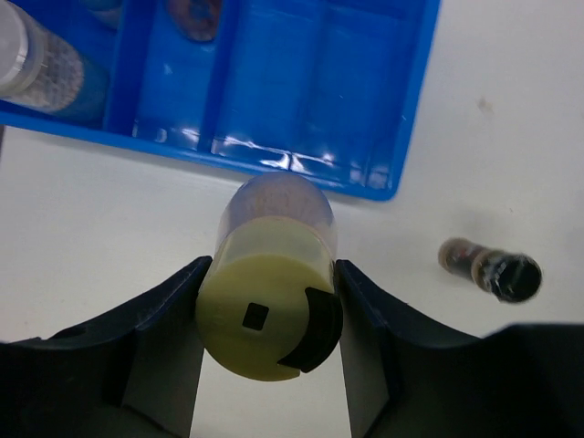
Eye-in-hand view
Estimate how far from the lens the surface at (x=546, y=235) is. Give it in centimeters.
Around 38.4 centimeters.
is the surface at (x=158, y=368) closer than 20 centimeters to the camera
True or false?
True
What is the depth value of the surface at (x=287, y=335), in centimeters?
Maybe 11.4 centimeters.
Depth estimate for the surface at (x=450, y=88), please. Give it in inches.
14.5 inches from the camera.
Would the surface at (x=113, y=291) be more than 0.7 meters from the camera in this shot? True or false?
False
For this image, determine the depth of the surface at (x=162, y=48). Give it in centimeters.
Roughly 35.6 centimeters.
